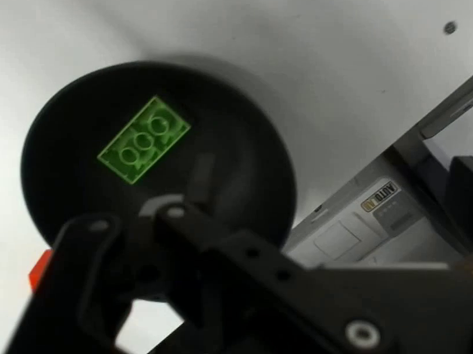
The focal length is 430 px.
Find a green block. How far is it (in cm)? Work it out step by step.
Location: (145, 140)
Edges: (113, 172), (173, 110)
Size in pixels = sqrt((173 - 113)^2 + (172 - 110)^2) = 86 px
True size: about 5.9 cm
Distance from the camera = focal length * true size / size in pixels = 430 * 5.9 / 86 = 29.5 cm
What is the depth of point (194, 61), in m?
0.294
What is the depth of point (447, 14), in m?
0.276
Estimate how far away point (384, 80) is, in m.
0.296
